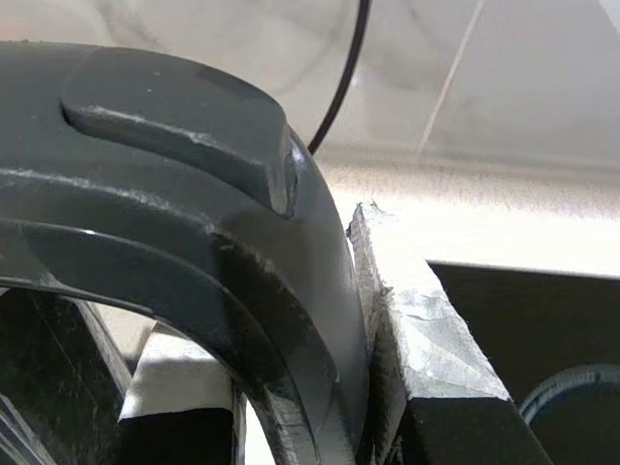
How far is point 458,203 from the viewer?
0.458 m

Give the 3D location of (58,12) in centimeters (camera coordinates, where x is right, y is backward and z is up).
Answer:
(-15.4, -31.9, 13.5)

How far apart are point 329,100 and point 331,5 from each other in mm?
68

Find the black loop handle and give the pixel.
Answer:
[231,282]

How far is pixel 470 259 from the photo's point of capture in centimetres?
44.6

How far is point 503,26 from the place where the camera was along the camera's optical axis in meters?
0.344

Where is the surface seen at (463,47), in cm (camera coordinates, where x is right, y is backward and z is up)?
(9.5, -35.4, 11.5)

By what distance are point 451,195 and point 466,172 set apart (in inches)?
0.94

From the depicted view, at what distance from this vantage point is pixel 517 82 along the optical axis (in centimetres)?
37.7

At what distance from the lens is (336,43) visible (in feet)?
1.135

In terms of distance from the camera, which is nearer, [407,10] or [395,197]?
[407,10]

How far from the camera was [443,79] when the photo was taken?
1.217 ft

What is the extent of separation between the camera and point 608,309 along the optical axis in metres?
0.433

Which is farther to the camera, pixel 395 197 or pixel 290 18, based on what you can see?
pixel 395 197

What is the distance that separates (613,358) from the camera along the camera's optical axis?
40.5cm

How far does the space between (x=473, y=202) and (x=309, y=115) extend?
0.163 metres

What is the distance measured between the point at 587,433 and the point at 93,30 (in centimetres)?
40.9
